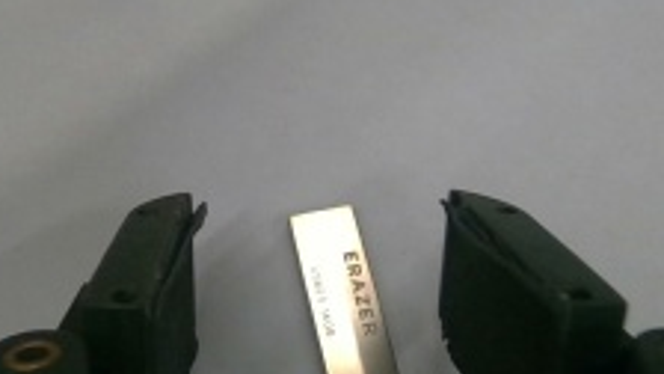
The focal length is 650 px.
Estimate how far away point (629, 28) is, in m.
0.14
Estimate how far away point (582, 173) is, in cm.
12.6
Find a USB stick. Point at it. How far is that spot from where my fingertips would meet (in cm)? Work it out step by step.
Where the fingertips would meet: at (307, 250), depth ≈ 11.4 cm
USB stick: at (345, 313), depth ≈ 11.4 cm
Ahead = object depth − fingertip depth = 11.4 − 11.4 = 0.0 cm
Right of the fingertips ≈ 0.7 cm
Down from the fingertips ≈ 1.1 cm
Distance = √(ahead² + right² + down²) = √(0.0² + 0.7² + 1.1²) = 1.3 cm
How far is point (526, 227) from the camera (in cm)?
8.4
